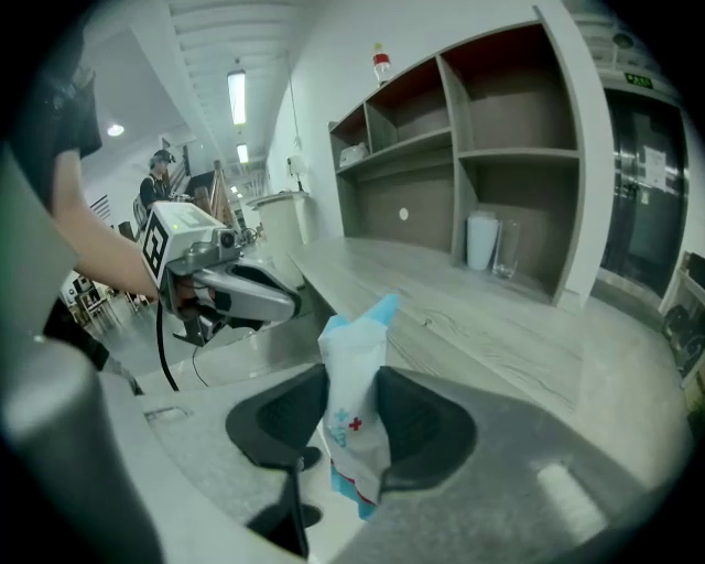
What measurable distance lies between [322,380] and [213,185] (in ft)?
10.73

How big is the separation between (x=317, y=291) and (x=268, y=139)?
13.044 ft

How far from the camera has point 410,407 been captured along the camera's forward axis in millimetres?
64

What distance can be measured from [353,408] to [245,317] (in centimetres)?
12.3

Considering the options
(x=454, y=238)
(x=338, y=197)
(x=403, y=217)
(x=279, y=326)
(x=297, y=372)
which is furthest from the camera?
(x=279, y=326)

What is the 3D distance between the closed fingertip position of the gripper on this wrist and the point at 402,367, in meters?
0.11

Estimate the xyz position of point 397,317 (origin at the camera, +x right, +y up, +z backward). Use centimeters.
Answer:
(6.8, -5.7, -26.0)

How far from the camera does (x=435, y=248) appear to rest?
55.1 cm

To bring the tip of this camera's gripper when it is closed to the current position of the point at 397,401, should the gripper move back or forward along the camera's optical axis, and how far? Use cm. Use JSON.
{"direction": "back", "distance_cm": 3.3}

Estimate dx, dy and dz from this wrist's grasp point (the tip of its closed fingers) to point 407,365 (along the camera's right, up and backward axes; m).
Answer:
(0.069, -0.045, -0.074)

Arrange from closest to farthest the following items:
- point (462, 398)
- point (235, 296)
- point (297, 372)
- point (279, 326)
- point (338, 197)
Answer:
point (462, 398), point (297, 372), point (235, 296), point (338, 197), point (279, 326)

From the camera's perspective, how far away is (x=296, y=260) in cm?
60.7

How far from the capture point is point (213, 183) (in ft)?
6.32

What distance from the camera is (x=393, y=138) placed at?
1.636 feet

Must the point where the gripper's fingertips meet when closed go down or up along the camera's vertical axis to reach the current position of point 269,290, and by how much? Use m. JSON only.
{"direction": "up", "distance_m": 0.046}

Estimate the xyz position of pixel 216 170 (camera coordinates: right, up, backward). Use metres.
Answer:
(-2.593, 2.104, -2.206)

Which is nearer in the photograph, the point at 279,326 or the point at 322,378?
the point at 322,378

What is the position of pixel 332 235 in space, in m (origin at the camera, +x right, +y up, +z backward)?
(-0.183, 0.378, -1.288)

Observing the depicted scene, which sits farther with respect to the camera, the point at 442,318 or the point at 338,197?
the point at 338,197

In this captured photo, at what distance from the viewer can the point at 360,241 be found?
741mm

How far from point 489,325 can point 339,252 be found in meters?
0.52

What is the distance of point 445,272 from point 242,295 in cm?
40.9

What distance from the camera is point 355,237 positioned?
0.85m

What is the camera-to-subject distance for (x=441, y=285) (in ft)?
1.07

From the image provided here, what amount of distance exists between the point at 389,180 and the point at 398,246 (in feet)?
0.96

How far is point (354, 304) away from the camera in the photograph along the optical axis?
1.009ft
